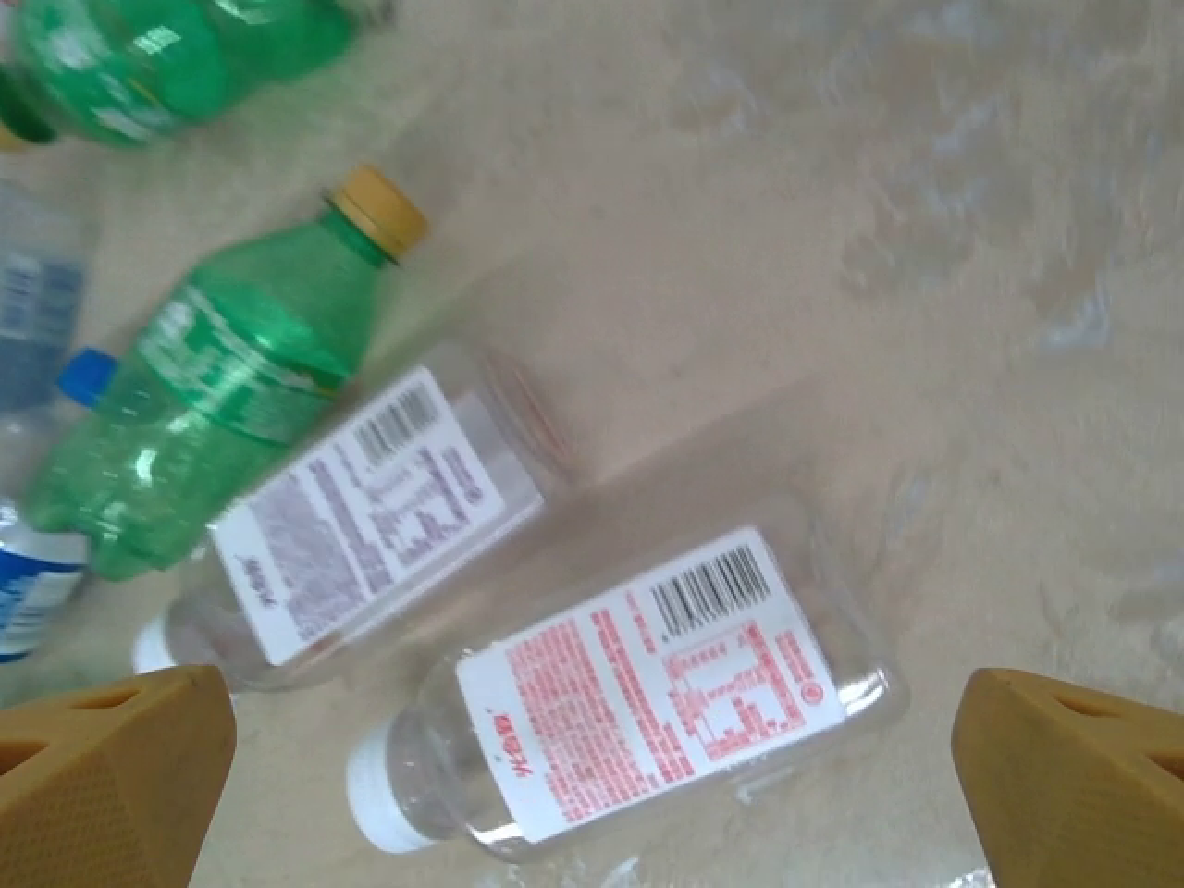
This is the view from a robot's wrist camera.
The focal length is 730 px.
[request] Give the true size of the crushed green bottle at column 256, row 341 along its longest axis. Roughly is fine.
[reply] 15 cm
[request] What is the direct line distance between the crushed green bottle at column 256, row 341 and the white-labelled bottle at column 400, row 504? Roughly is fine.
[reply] 7 cm
